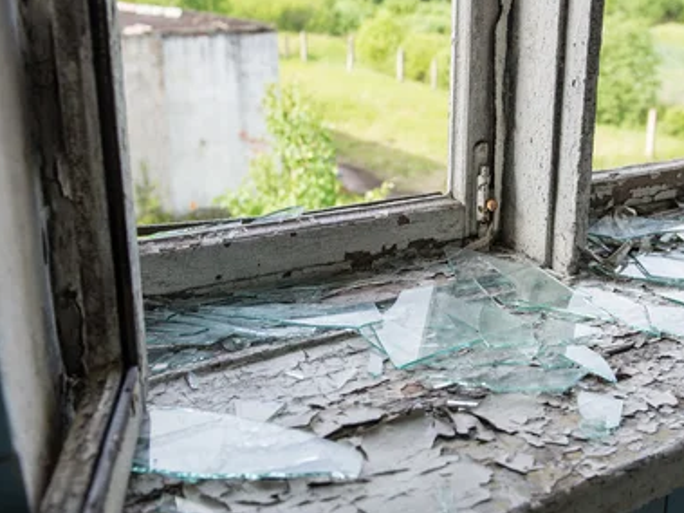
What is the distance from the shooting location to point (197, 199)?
6.45m

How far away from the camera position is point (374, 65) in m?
2.98

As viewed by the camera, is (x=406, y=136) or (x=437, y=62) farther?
(x=406, y=136)

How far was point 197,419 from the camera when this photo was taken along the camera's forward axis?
0.84 meters

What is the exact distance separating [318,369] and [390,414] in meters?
0.14

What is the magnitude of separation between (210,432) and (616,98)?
16.6 feet

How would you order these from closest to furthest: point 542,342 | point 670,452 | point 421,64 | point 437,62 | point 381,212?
point 670,452 → point 542,342 → point 381,212 → point 437,62 → point 421,64

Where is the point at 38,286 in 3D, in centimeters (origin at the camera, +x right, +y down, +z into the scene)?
(-26, 3, 72)

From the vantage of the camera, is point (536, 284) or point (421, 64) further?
point (421, 64)

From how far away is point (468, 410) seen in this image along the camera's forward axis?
33.4 inches

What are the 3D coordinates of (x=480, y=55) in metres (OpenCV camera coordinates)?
(0.21, -0.31, 1.20)

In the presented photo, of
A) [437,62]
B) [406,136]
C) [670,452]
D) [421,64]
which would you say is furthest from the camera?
[406,136]

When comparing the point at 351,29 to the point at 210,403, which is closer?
the point at 210,403

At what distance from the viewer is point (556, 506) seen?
2.31ft

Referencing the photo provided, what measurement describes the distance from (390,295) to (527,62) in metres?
0.42

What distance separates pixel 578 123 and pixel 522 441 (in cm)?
53

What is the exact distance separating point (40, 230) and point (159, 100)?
226 inches

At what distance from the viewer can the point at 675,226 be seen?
54.4 inches

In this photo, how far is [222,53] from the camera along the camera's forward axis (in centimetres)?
610

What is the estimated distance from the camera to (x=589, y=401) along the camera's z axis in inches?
33.8

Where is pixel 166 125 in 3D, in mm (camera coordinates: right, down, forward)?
(-1358, -1021, 6379)

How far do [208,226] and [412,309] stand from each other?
0.32 metres

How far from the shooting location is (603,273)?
119cm
